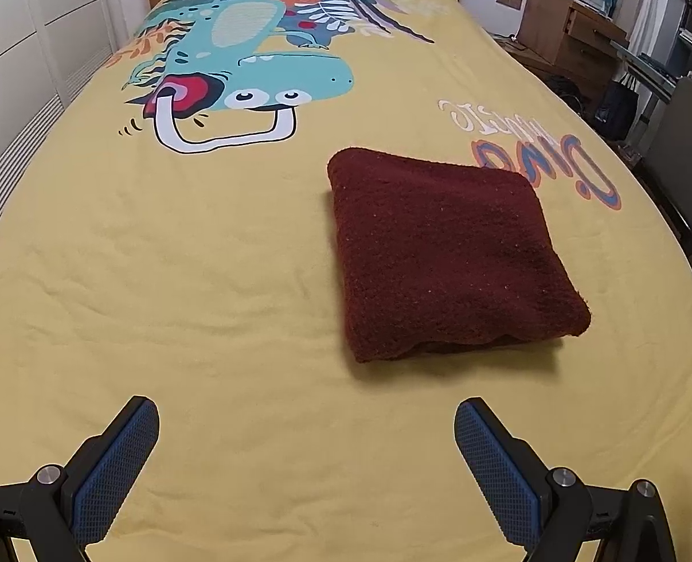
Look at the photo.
- Point to a yellow bed cover, then give the depth in m.
- (187, 283), 0.364 metres
- Point to a dark red fleece garment, then give the depth in m.
- (445, 249), 0.324 metres
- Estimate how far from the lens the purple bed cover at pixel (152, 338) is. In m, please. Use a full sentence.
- I don't see the purple bed cover anywhere in the frame.
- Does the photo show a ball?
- No
